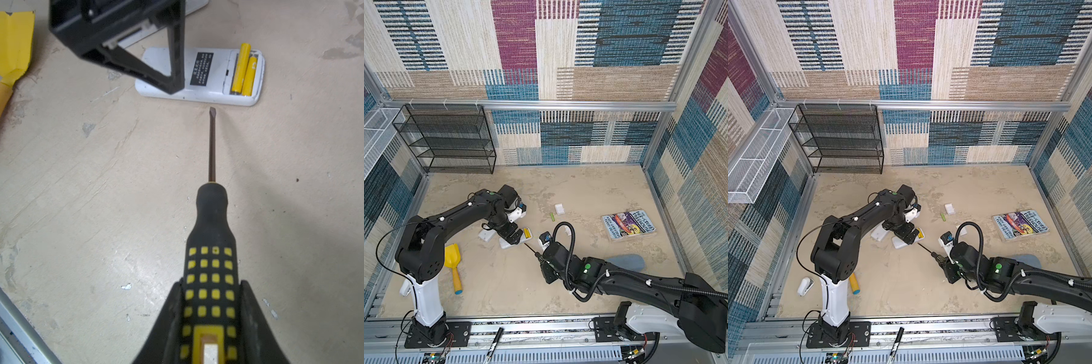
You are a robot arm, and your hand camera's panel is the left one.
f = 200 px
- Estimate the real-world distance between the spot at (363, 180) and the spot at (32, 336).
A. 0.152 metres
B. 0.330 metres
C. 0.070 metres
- B.
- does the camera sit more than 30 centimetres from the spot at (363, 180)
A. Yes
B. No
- B.
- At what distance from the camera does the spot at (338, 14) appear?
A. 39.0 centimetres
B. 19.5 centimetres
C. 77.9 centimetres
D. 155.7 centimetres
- B.
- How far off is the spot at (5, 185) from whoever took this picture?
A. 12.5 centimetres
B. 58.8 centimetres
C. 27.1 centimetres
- C.
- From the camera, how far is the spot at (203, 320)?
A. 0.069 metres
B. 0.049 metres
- A.
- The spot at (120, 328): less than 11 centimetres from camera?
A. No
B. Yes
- A.
